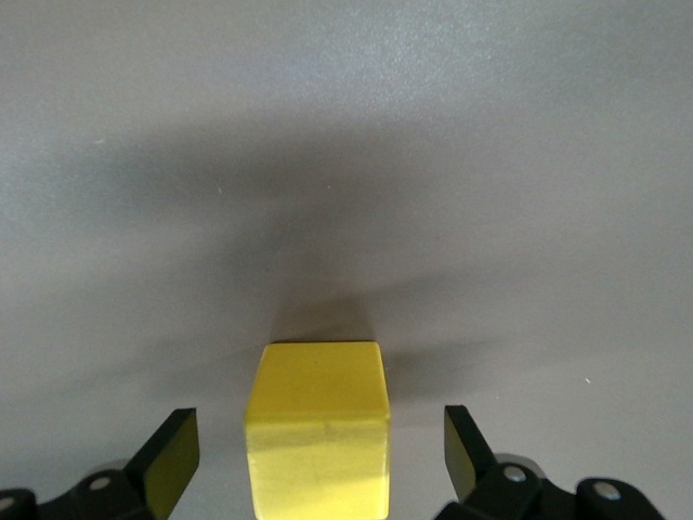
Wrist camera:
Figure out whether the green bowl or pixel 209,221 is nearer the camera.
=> no green bowl in this image
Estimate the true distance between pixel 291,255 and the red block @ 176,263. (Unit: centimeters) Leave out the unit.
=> red block not visible
